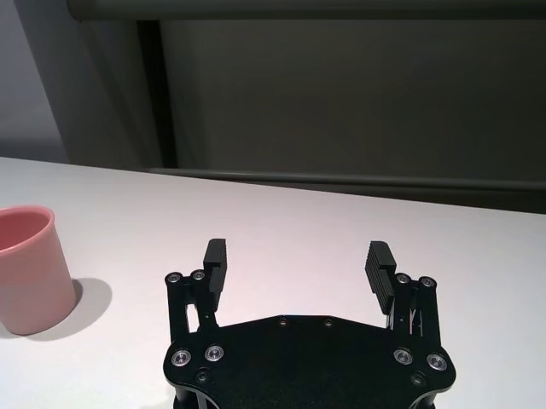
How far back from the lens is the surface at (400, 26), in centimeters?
76.0
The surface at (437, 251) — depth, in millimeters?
346
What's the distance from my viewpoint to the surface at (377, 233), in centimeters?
37.4
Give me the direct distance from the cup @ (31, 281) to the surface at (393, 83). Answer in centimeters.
83.1
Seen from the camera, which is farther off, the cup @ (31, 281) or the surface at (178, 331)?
cup @ (31, 281)
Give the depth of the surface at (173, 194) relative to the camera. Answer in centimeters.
45.4
